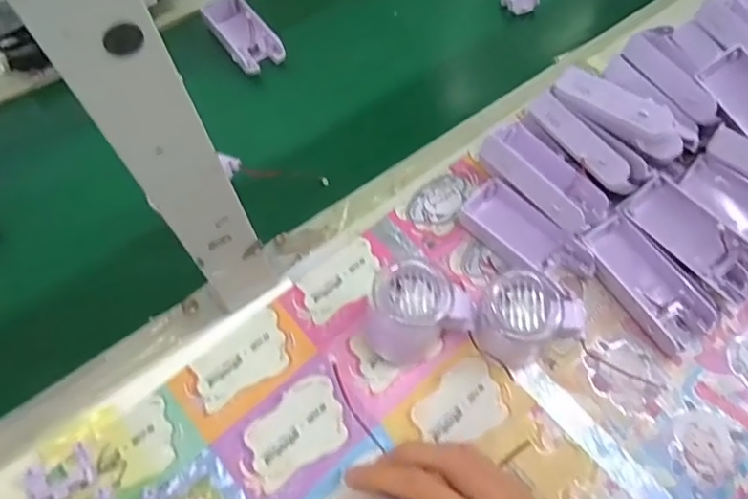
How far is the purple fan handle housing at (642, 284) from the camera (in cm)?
45.8
